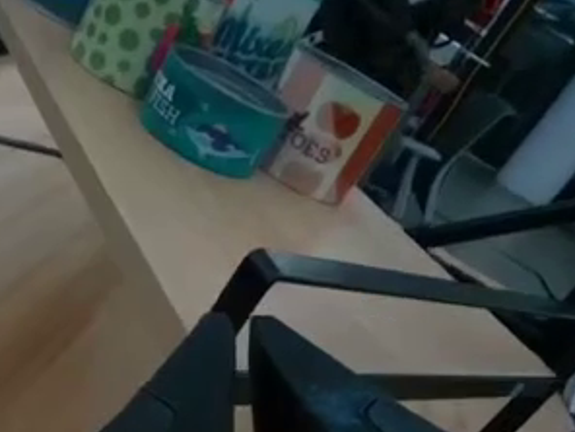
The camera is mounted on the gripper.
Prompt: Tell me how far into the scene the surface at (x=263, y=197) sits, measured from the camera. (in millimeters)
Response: 277 millimeters, roughly.

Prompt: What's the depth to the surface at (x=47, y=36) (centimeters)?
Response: Somewhere near 30.8 centimeters.

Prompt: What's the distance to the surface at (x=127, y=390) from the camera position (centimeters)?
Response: About 33.8 centimeters from the camera.

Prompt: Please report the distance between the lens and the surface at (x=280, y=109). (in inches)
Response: I'd estimate 11.8 inches.

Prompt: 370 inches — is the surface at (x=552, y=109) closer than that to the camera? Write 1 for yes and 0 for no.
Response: 1

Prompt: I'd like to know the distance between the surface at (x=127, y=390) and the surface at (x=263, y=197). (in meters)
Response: Just about 0.144 meters.

